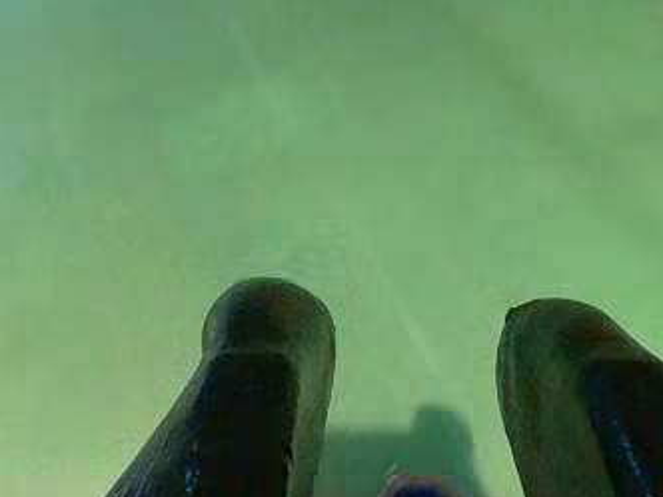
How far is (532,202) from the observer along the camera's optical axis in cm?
22.5

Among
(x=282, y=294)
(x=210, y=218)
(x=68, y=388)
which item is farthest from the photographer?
(x=210, y=218)

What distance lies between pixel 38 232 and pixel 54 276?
1.9cm

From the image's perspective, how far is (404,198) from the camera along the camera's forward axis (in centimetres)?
22.9

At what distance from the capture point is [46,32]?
0.973ft

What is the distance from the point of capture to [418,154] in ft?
0.789

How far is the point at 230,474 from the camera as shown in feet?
0.210

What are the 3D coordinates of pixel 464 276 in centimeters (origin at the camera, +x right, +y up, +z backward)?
(3.5, -0.8, -21.0)

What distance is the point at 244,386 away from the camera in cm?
7.3

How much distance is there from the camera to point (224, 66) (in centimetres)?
27.5

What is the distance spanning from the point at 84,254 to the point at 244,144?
0.059 meters

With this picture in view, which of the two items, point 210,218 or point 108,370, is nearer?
point 108,370

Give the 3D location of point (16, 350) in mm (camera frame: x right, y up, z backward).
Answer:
(-79, -26, -206)

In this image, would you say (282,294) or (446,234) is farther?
(446,234)

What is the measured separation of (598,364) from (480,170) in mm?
161

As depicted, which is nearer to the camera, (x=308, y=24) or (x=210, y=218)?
(x=210, y=218)

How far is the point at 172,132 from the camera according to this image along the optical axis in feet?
0.837

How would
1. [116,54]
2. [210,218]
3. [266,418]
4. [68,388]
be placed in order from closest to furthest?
[266,418]
[68,388]
[210,218]
[116,54]

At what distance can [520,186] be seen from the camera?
0.230 m

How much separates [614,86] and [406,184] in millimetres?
79

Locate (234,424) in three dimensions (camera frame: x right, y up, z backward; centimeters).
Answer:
(-0.8, -1.5, -6.9)

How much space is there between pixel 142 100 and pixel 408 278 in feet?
0.374
